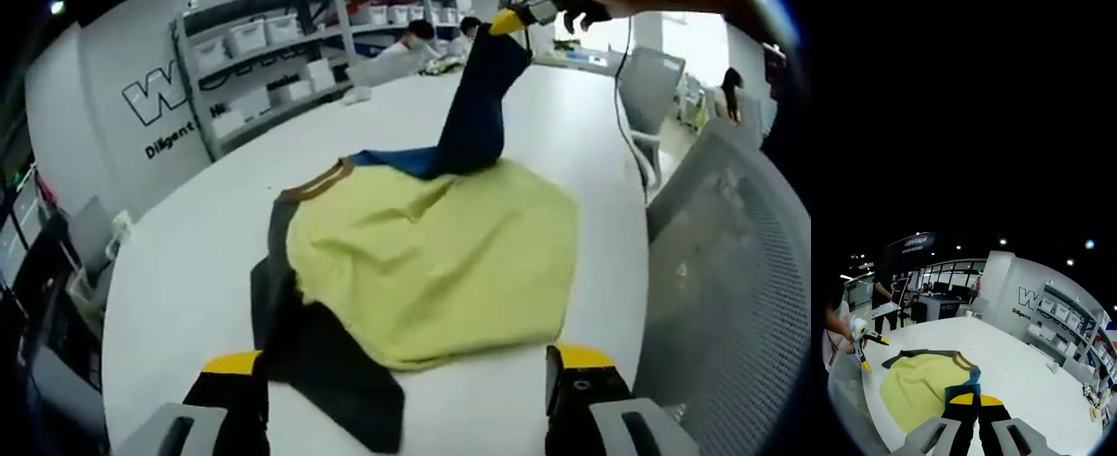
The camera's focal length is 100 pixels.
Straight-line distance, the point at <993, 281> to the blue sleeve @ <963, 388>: 270 centimetres.
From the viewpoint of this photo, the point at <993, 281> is 209 centimetres away.
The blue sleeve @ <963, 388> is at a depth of 13 centimetres.
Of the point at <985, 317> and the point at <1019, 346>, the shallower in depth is the point at <1019, 346>.
